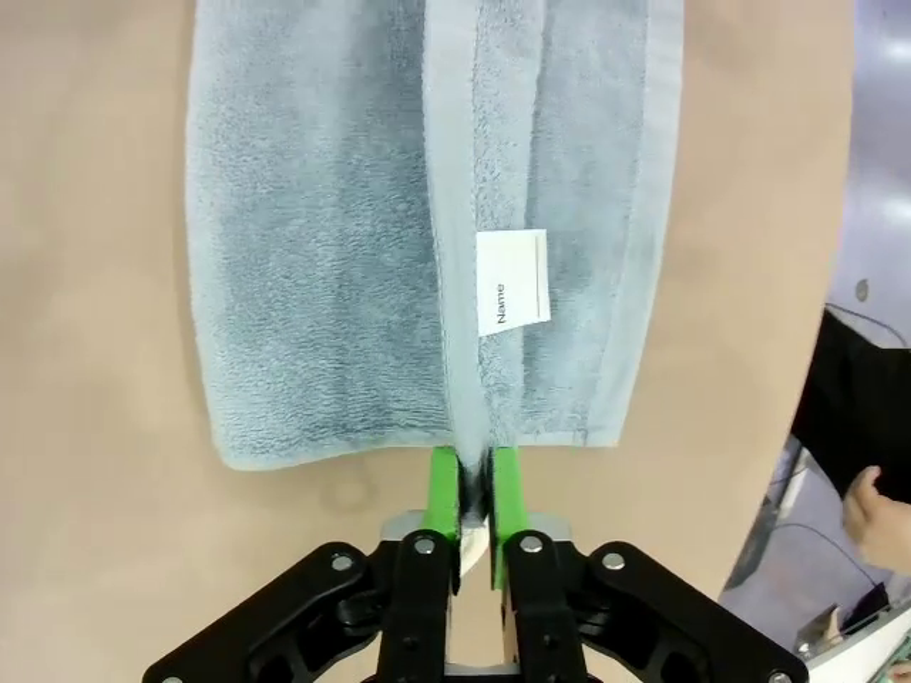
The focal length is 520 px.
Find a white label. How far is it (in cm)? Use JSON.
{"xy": [511, 279], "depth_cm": 17.1}
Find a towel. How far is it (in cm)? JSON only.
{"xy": [315, 242], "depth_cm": 17.2}
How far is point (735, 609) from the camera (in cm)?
178.9
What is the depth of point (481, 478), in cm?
14.2
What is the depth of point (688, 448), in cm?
24.1
